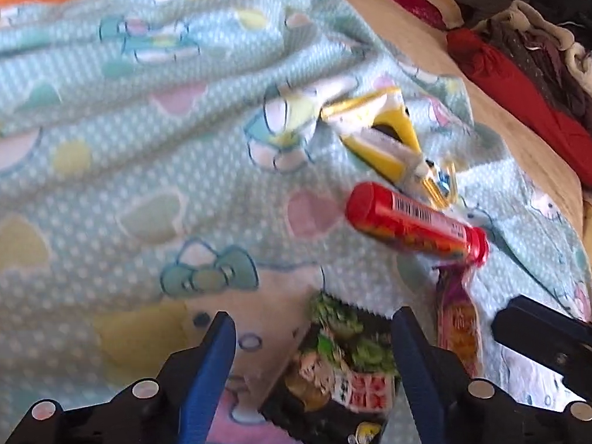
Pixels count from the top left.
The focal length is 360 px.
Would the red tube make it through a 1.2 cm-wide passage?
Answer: Nope.
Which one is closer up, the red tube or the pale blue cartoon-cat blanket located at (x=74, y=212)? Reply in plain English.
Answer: The pale blue cartoon-cat blanket, I think.
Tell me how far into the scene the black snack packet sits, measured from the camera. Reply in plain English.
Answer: It's roughly 12.7 cm from the lens.
